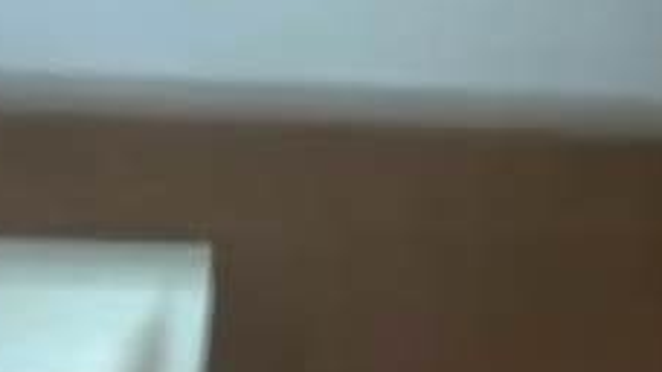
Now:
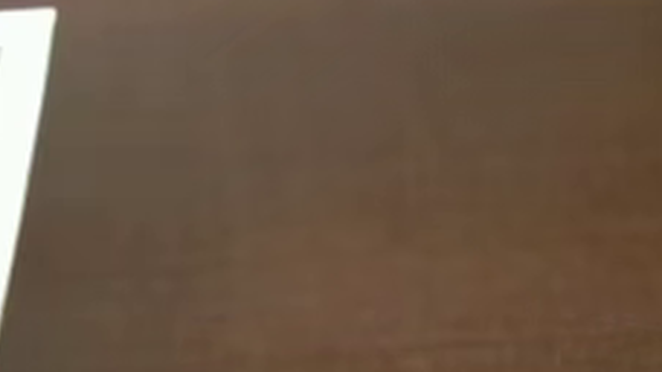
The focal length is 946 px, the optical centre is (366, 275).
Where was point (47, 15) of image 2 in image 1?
[222, 267]
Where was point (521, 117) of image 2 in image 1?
[579, 355]
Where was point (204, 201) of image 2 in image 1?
out of view
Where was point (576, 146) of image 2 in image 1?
out of view
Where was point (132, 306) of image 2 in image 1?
out of view
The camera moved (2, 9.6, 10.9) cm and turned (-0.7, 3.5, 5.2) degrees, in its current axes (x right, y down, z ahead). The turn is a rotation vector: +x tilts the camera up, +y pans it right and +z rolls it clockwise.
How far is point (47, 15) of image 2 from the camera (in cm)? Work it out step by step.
In image 1: (222, 267)
Lens distortion: small
With the camera's turn undone = (222, 267) rotated by (0.7, -3.5, -5.2) degrees = (162, 271)
Shift in y = 271 - 15 = 256 px
Pixels from centre = 271 - 275 = -4 px
Depth = (focal length * move down - pixels from centre * move ahead) / shift = (946 * 9.6 - (-4) * 10.9) / 256 = (9081.6 - (-43.6)) / 256 = 9125.2 / 256 = 35.6 cm
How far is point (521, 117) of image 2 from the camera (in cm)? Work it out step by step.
In image 1: (579, 355)
Lens distortion: small
With the camera's turn undone = (579, 355) rotated by (0.7, -3.5, -5.2) degrees = (525, 326)
Shift in y = 326 - 117 = 209 px
Pixels from centre = 326 - 275 = 51 px
Depth = (focal length * move down - pixels from centre * move ahead) / shift = (946 * 9.6 - 51 * 10.9) / 209 = (9081.6 - 555.9) / 209 = 8525.7 / 209 = 40.8 cm
